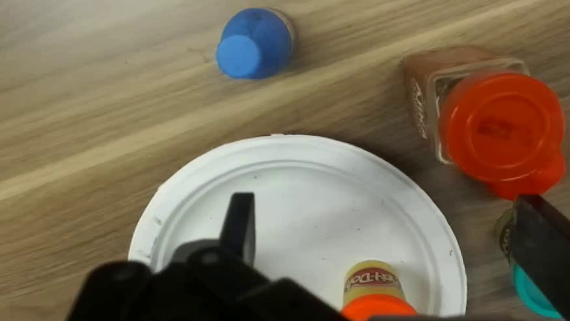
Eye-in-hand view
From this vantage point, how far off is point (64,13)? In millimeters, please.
Approximately 286 mm
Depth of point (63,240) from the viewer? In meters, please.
Approximately 0.336 m
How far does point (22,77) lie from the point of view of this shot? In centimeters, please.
Approximately 30.1 cm
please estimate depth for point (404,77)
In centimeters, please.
Approximately 27.9 cm
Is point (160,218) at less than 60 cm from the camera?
Yes
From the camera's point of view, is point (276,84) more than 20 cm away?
Yes
